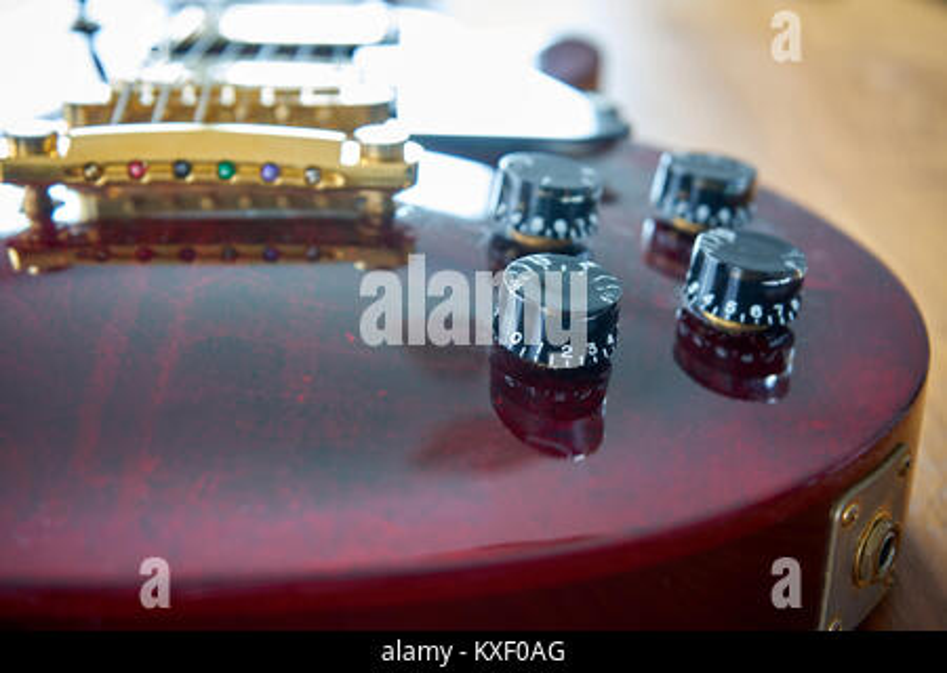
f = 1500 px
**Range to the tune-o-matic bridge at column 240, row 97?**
39.0 cm

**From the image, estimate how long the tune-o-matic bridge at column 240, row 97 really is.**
8.5 cm

